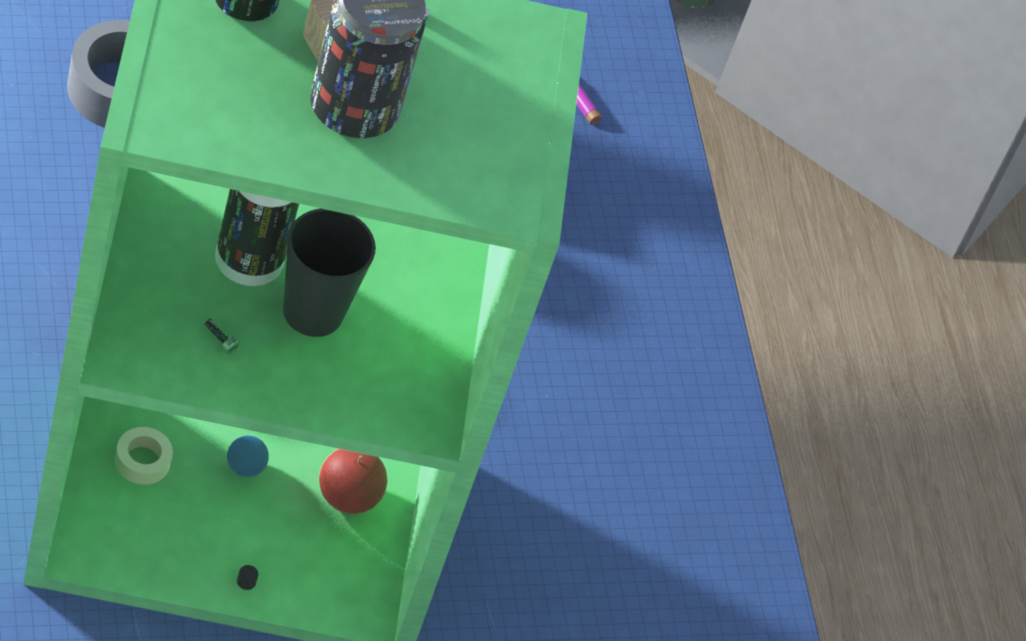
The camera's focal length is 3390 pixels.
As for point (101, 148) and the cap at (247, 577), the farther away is the cap at (247, 577).
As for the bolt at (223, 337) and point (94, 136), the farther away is point (94, 136).
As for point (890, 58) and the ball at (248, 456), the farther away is point (890, 58).
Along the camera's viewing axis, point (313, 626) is 3.1 m out.
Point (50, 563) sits 3.1 m from the camera.
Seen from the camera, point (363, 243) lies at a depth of 2.9 m.
